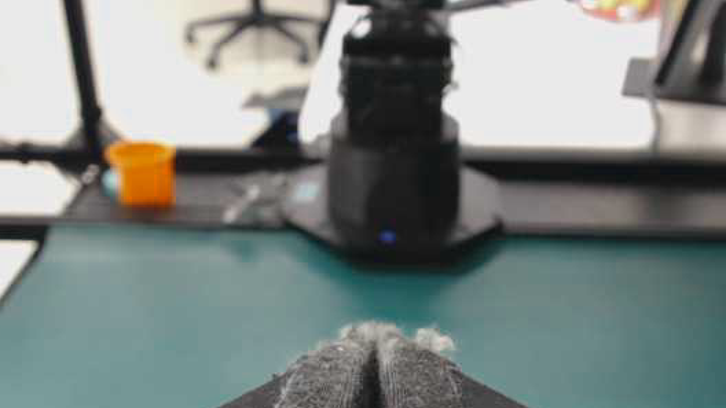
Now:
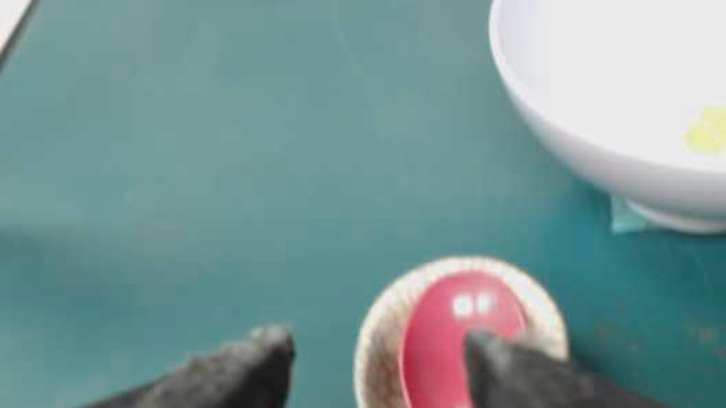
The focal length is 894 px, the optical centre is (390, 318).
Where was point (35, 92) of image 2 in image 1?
out of view
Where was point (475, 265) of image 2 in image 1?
out of view
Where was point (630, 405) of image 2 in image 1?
on the gripper
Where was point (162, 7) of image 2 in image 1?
out of view
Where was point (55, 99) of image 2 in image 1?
out of view
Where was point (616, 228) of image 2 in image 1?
out of view
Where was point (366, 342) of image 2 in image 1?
out of view
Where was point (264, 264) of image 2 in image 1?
out of view
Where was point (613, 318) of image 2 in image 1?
out of view
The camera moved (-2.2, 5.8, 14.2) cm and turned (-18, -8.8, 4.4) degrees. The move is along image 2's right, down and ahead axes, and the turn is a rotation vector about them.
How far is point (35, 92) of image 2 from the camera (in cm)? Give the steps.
In image 1: out of view, so can't triangulate
Estimated depth ≈ 43.1 cm
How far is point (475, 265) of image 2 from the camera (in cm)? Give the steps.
In image 1: out of view, so can't triangulate
Estimated depth ≈ 28.4 cm
